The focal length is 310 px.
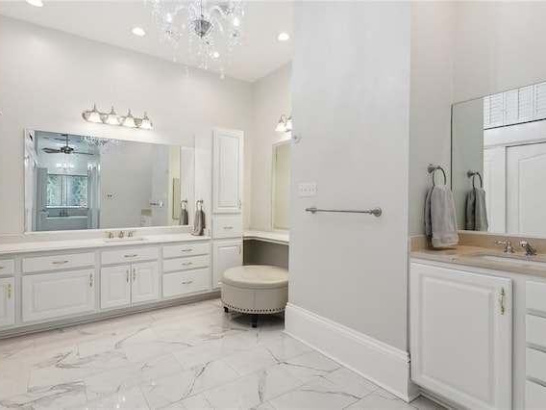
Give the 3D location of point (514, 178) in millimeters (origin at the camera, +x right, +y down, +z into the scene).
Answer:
(1495, -164, 1976)

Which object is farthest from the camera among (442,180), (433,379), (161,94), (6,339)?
(161,94)

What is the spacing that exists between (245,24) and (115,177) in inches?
87.2

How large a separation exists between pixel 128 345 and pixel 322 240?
71.1 inches

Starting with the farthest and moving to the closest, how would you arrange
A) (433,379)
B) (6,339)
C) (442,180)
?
(6,339)
(442,180)
(433,379)

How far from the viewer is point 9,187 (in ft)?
9.82

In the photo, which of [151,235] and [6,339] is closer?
[6,339]

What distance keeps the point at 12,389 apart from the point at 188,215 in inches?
96.2

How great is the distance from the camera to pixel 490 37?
2.04 m

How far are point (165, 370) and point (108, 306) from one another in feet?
4.11

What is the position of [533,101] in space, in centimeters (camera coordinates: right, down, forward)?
(154, -61, 189)

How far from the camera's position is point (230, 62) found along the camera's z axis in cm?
397

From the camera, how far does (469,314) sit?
1.65 meters

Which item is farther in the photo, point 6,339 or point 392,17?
point 6,339

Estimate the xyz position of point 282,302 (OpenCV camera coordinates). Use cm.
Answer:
(9, 94, 301)

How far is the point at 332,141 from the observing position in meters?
2.43

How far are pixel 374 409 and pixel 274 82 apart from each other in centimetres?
380

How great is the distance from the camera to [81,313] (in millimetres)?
2901

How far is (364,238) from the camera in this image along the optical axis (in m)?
2.17

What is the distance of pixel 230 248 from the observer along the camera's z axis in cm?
389

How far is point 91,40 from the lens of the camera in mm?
3411

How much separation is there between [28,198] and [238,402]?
2862mm

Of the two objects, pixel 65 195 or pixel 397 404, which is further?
pixel 65 195
